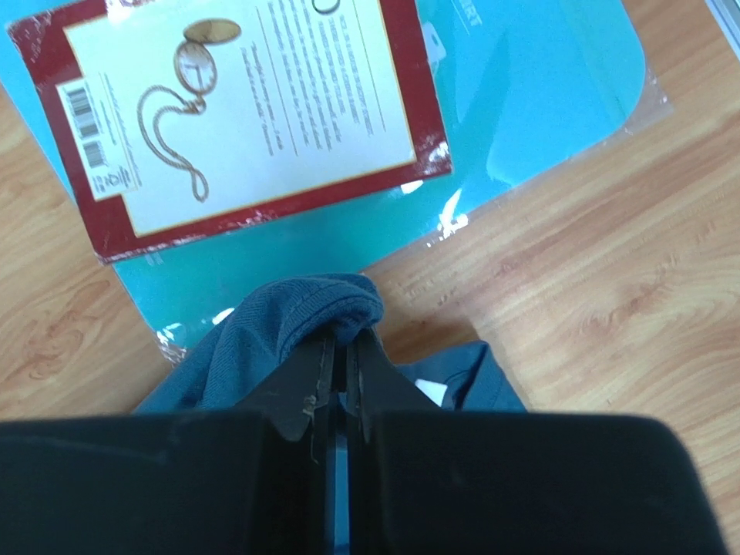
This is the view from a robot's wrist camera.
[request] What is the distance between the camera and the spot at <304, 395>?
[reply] 9.0 centimeters.
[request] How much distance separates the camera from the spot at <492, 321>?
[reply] 27.8 centimeters.
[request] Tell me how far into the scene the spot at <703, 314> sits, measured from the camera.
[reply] 27.3 centimeters.
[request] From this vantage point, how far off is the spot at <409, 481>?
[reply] 3.2 centimeters.
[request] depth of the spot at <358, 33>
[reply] 24.0 centimeters.
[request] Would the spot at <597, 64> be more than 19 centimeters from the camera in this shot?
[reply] Yes.
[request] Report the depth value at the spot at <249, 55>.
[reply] 24.3 centimeters.
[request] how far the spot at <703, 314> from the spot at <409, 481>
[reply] 29.8 centimeters.
